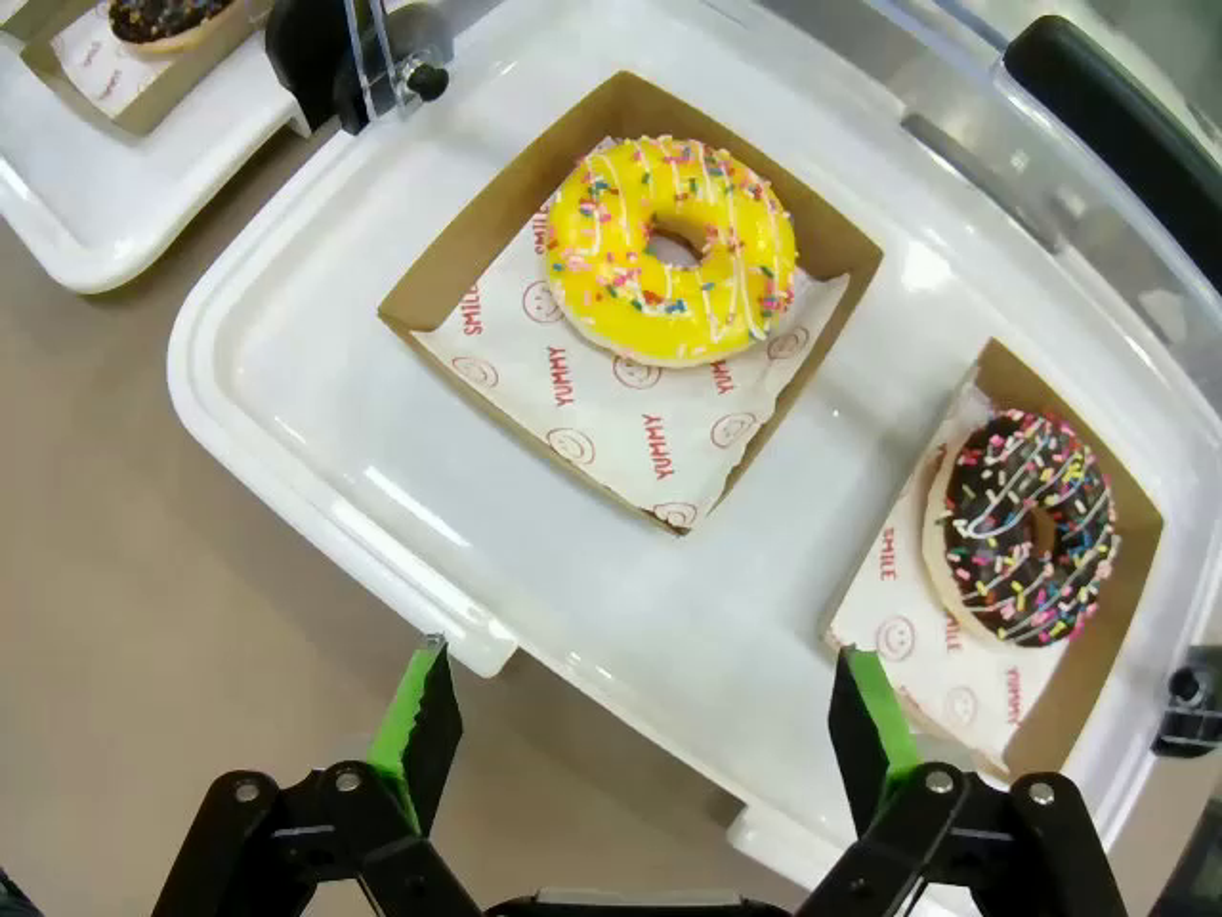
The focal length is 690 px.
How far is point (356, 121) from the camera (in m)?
0.23
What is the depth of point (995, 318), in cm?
26.7
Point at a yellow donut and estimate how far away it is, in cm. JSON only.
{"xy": [659, 314], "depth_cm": 22.9}
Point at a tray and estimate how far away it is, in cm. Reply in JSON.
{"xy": [690, 635], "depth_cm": 23.9}
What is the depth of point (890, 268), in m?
0.27
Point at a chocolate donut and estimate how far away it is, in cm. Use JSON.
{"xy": [1020, 545], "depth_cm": 22.5}
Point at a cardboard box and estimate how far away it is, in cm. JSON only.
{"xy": [884, 591], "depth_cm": 25.2}
